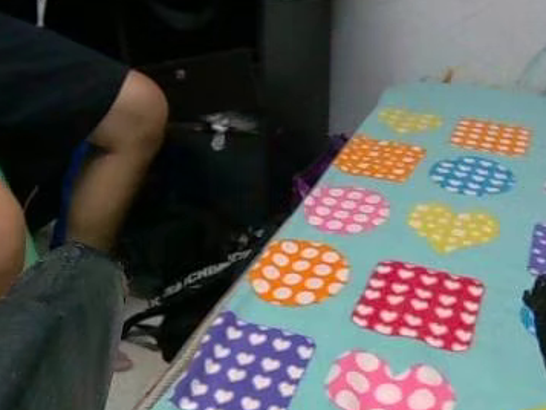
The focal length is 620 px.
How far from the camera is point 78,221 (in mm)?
1096

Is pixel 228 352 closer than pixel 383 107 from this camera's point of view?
Yes

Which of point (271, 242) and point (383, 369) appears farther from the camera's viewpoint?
point (271, 242)

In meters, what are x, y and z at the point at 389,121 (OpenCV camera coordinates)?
(0.223, -0.157, 1.201)

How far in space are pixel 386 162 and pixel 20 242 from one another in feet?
1.965

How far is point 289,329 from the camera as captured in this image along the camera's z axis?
27.41 inches

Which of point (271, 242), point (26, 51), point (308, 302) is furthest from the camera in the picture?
point (26, 51)

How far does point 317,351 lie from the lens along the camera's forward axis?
2.174 feet

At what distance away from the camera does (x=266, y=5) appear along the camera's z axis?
3.577ft

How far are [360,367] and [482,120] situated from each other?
0.729 meters

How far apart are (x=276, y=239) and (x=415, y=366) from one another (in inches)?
11.35

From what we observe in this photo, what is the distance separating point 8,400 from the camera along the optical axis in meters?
0.059

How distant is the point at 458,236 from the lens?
85.9cm

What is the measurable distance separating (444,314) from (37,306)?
0.690 meters

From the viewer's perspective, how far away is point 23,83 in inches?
37.31

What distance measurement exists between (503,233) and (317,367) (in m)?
0.377

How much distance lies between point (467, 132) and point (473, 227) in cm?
33.4

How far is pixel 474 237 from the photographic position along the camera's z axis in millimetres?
854

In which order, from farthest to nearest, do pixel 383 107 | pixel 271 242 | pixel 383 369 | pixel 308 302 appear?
pixel 383 107
pixel 271 242
pixel 308 302
pixel 383 369

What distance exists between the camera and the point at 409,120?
120.8 centimetres

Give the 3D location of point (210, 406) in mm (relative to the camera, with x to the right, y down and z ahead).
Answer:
(-61, 198, 596)

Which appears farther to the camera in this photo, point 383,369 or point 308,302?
point 308,302

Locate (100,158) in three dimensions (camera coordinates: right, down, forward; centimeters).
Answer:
(-29.1, -7.7, 106.1)
